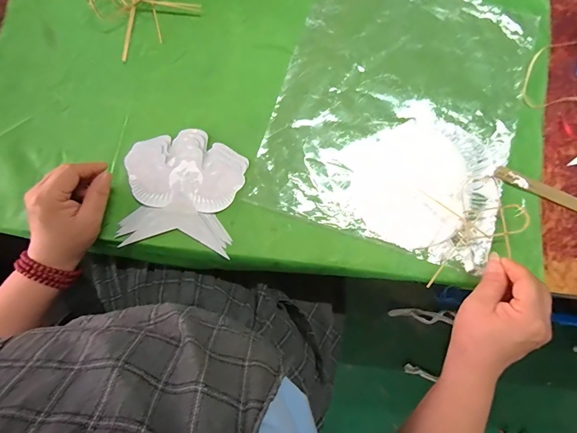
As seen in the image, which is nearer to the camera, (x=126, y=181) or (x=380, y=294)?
(x=126, y=181)

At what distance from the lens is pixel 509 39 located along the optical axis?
45.2 cm

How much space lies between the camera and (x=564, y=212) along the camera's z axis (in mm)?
417

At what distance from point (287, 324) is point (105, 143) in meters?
0.323

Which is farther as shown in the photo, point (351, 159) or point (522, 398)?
point (522, 398)

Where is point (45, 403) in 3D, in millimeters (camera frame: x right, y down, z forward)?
(-162, 125, 230)

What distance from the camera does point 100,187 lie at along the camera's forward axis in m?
0.377

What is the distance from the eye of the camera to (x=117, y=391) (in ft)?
0.782

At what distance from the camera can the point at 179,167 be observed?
41.7 cm

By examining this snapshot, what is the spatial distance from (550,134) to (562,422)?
111.3 cm

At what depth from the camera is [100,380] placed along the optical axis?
246 mm

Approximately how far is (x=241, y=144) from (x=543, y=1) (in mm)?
439

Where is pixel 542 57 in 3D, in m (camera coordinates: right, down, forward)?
(0.321, -0.201, 0.447)

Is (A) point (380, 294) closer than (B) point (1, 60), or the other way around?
(B) point (1, 60)

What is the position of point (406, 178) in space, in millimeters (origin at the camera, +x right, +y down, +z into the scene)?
(140, -45, 419)

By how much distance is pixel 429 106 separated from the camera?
0.433 m

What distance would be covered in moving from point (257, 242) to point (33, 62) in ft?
1.218

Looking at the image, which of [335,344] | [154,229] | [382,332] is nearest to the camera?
[154,229]

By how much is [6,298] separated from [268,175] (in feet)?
1.002

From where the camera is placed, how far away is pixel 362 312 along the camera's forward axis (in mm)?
1072

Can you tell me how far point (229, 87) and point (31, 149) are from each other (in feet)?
0.824

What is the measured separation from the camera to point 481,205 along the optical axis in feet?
1.348

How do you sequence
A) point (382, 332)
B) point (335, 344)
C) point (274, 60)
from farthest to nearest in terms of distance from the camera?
point (382, 332) > point (335, 344) > point (274, 60)
